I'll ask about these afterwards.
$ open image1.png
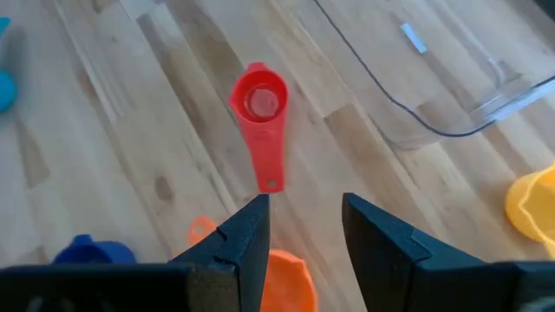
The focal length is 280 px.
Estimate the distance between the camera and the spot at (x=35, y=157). 35.0 centimetres.
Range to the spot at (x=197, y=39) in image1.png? 35.6 centimetres.
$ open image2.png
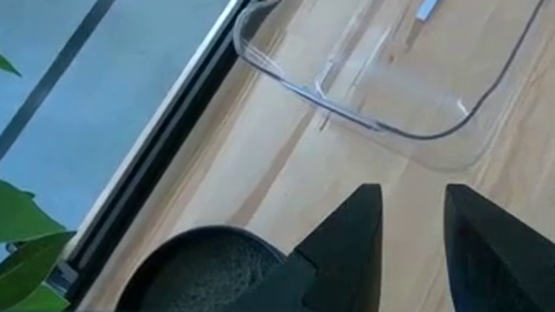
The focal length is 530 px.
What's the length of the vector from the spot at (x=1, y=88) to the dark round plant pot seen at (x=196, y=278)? 193.6 centimetres.
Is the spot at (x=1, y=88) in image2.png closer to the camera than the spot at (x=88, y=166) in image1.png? No.
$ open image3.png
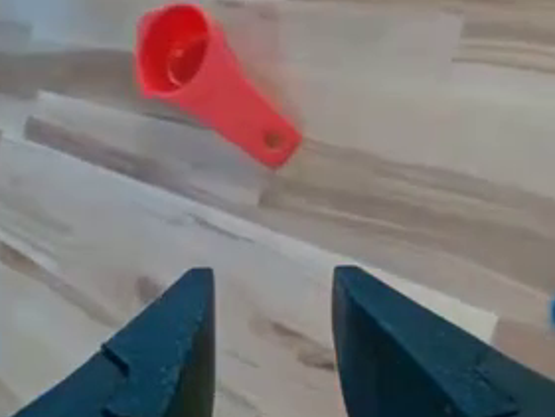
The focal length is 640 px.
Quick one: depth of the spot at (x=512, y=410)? 6.4 centimetres.
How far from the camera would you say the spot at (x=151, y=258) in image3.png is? 41.2 centimetres.
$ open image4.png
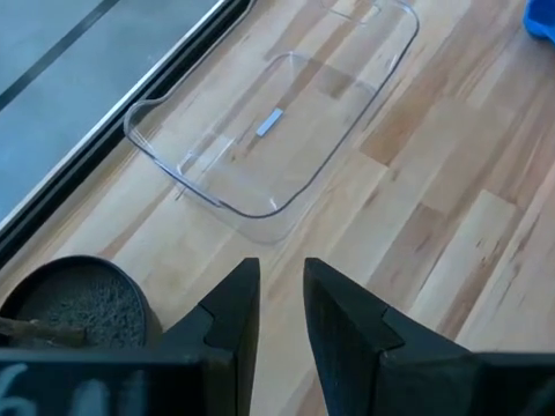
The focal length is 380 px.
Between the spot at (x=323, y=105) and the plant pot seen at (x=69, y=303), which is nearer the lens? The plant pot seen at (x=69, y=303).
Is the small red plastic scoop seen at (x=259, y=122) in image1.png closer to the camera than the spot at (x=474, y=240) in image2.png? No.
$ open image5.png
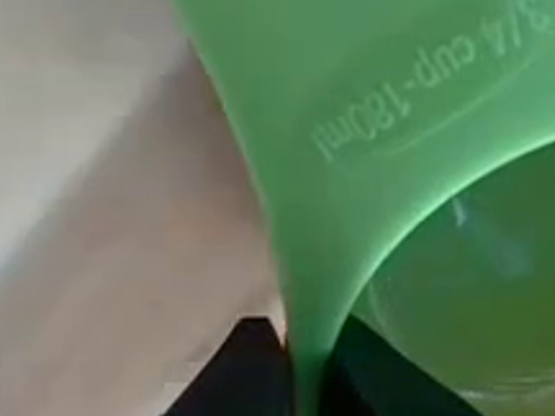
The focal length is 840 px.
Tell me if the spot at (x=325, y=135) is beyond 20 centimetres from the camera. No.
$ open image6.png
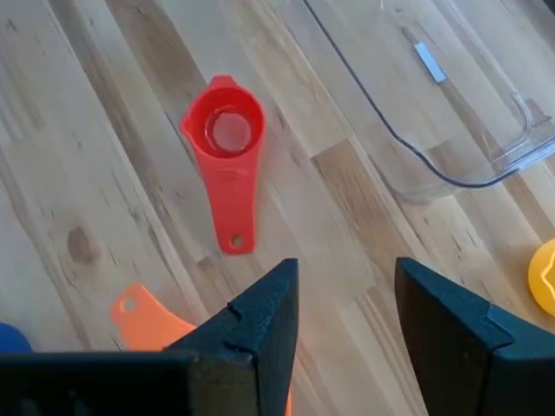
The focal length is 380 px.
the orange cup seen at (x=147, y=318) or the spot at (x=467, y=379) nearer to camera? The spot at (x=467, y=379).
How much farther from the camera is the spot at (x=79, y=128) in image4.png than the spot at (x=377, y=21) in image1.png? 117.2 centimetres.
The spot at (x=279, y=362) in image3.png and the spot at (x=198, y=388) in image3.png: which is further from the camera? The spot at (x=279, y=362) in image3.png.
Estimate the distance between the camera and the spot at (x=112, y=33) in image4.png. 170.4 centimetres.
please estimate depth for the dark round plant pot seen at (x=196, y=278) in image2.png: 32.9 centimetres.
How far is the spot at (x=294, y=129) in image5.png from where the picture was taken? 9.5 centimetres.
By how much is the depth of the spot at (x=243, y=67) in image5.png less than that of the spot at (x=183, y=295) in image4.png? 26.8 centimetres.
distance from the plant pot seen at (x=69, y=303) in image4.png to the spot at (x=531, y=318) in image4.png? 39.4 centimetres.
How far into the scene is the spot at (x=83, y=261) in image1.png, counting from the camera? 29.0 centimetres.
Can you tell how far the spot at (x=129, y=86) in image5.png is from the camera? 14.3 centimetres.
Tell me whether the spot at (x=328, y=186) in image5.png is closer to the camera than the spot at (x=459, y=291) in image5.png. Yes.
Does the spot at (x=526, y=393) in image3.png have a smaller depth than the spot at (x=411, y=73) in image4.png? Yes.
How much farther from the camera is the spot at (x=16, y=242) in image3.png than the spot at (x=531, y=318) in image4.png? 16.8 centimetres.
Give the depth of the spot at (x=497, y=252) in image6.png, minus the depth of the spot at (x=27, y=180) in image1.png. -5.0 centimetres.
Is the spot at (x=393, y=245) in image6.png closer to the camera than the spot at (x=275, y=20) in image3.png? Yes.
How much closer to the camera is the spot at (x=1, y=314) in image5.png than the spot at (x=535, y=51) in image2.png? 19.7 centimetres.
